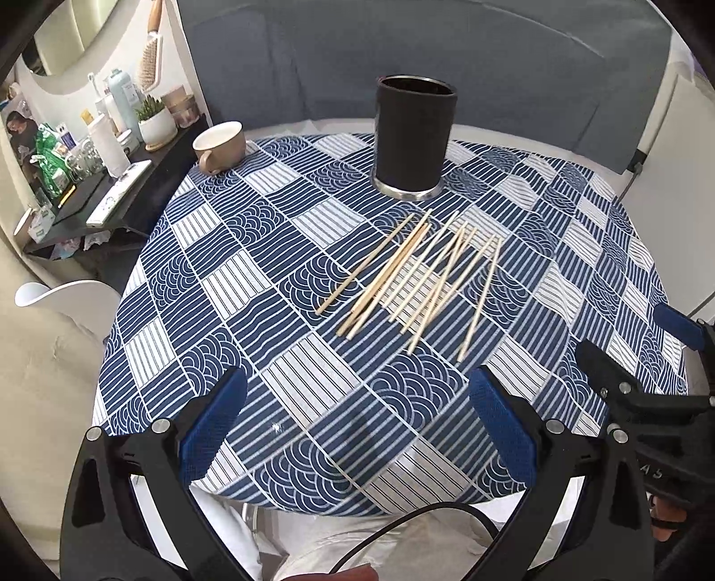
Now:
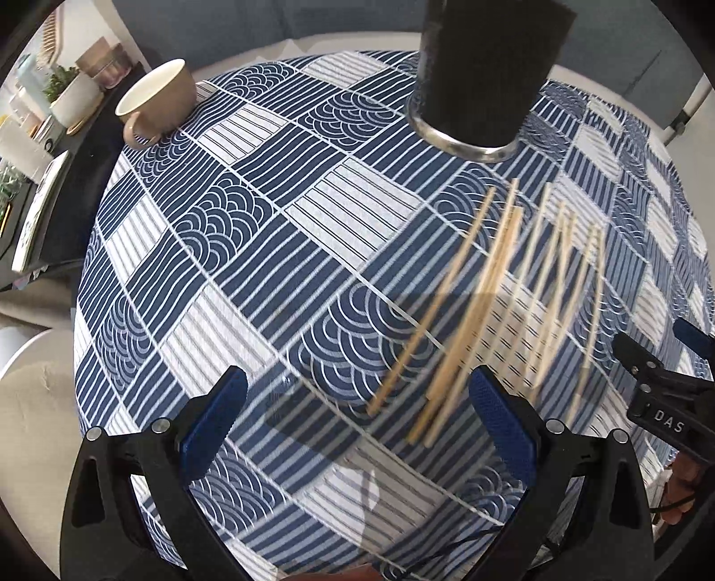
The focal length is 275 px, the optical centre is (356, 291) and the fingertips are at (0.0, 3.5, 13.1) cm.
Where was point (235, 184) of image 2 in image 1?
[265, 205]
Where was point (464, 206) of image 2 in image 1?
[391, 223]
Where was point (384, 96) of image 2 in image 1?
[360, 164]
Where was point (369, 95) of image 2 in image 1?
[351, 163]
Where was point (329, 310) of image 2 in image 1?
[305, 265]
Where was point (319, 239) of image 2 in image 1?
[306, 234]
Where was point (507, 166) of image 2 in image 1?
[428, 202]
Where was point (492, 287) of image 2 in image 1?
[399, 260]
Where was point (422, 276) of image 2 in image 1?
[357, 253]
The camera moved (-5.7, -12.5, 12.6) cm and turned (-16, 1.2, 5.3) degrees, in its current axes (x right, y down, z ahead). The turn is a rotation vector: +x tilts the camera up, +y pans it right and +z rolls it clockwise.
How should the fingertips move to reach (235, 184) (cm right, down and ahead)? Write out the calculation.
Match in image 1: (265, 205)
Lens distortion: significant, but it mostly cancels in the depth
Corrected for the turn = (265, 205) rotated by (16, -1.2, -5.3) degrees = (233, 120)
Parallax in y = 120 - 184 = -64 px
Pixels from centre = 120 - 291 = -171 px
Depth = (focal length * move down - pixels from centre * move ahead) / parallax = (275 * (-12.5) - (-171) * 12.6) / (-64) = (-3437.5 - (-2154.6)) / (-64) = -1282.9 / (-64) = 20.0 cm
Right of the camera ~ -10.0 cm
Down from the camera ~ -8.8 cm
From the fingertips = (right, down, depth) - fingertips = (-10.0, -8.8, 20.0) - (0.0, 3.5, 13.1) = (-10.0, -12.3, 6.9) cm
Is that point where the fingertips would close? no
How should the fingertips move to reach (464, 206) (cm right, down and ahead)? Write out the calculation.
Match in image 1: (391, 223)
Lens distortion: too large to triangulate
Depth by eye ~ 19.4 cm
Right of the camera ~ 8.4 cm
Down from the camera ~ -6.6 cm
From the fingertips = (right, down, depth) - fingertips = (8.4, -6.6, 19.4) - (0.0, 3.5, 13.1) = (8.4, -10.1, 6.3) cm
Is that point where the fingertips would close? no
